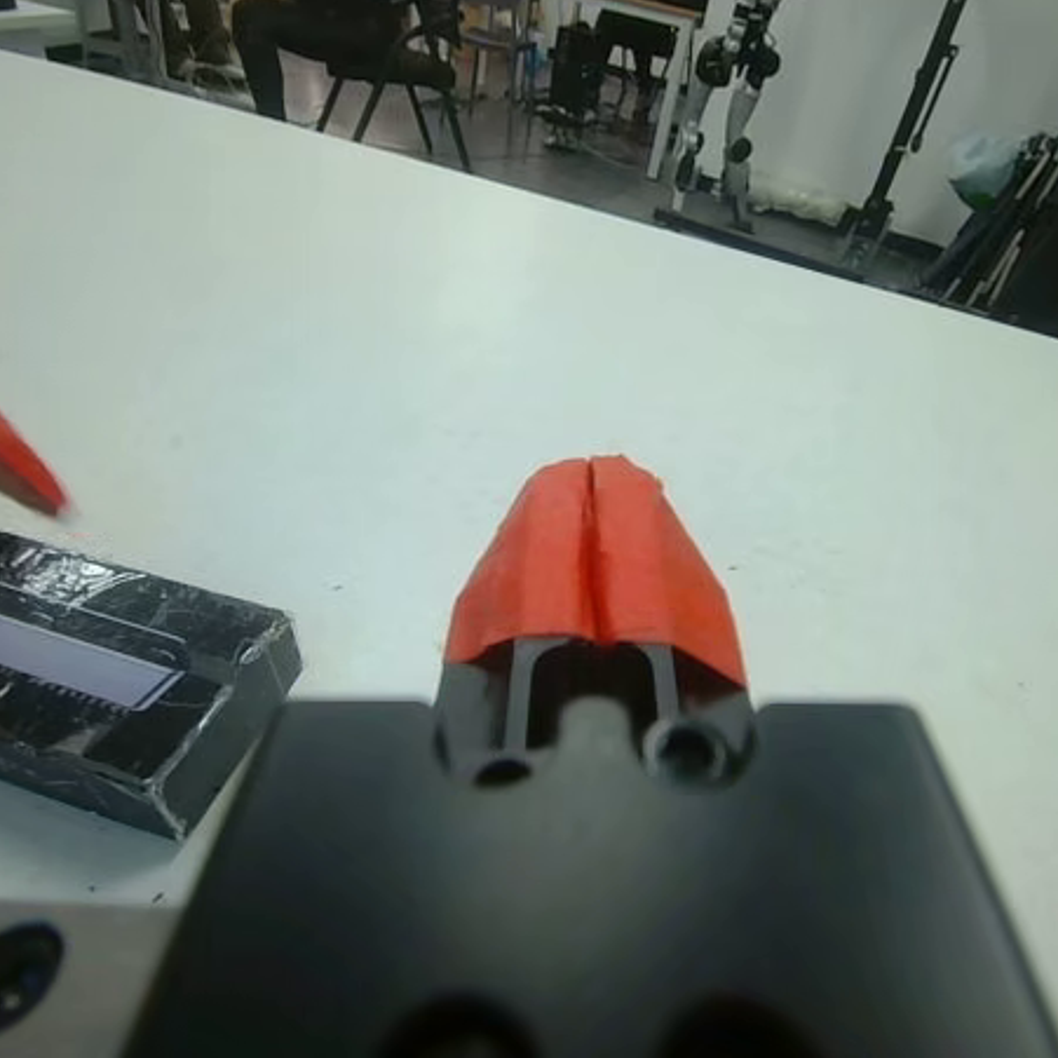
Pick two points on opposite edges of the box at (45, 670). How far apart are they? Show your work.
True span ≈ 6.2 cm
Endpoints: (6, 781), (87, 556)
Span in pixels = sqrt((87 - 6)^2 + (781 - 556)^2) = 239 px
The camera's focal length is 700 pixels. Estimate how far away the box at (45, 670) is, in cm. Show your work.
Depth = focal length * true span / span in pixels = 700 * 6.2 / 239 = 18.2 cm
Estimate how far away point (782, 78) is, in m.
3.060
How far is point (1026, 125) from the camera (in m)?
2.853
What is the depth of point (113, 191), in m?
0.475
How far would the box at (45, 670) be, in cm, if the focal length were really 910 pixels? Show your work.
Depth = focal length * true span / span in pixels = 910 * 6.2 / 239 = 23.6 cm
